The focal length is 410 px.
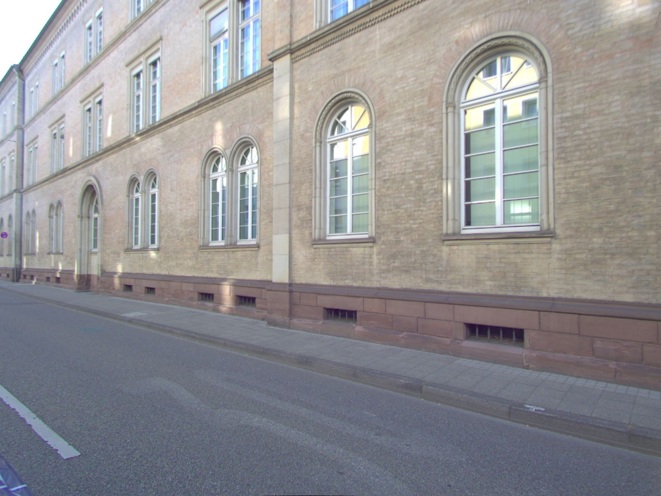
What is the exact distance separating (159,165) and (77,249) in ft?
27.7

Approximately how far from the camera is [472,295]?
20.5ft

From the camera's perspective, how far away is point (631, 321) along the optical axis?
4.96 m

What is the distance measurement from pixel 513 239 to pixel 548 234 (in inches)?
18.4

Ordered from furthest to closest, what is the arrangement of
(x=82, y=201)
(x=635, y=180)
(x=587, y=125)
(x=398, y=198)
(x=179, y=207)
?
1. (x=82, y=201)
2. (x=179, y=207)
3. (x=398, y=198)
4. (x=587, y=125)
5. (x=635, y=180)

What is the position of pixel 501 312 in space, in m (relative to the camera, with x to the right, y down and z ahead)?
(2.38, 0.87, 5.87)

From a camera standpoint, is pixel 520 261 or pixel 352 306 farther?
pixel 352 306

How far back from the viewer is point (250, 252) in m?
10.3

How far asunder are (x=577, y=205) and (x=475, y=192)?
5.94 feet

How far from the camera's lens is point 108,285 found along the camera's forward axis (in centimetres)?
1623

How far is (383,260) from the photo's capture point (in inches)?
287

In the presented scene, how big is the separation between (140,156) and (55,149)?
1189 cm

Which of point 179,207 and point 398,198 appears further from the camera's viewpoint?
point 179,207

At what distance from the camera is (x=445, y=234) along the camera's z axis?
652 centimetres

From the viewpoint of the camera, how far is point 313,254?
27.6 ft

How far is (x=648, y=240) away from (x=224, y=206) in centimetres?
966

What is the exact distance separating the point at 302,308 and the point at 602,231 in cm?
528

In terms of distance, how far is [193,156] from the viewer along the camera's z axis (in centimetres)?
1219

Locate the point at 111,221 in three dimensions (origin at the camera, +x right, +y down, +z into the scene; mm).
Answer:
(-8889, -1037, 16349)

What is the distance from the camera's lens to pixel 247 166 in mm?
10760

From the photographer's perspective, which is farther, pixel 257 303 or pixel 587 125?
pixel 257 303

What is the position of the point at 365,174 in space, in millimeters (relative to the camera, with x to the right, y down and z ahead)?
(661, -1371, 7908)

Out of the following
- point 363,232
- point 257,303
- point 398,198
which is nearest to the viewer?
point 398,198
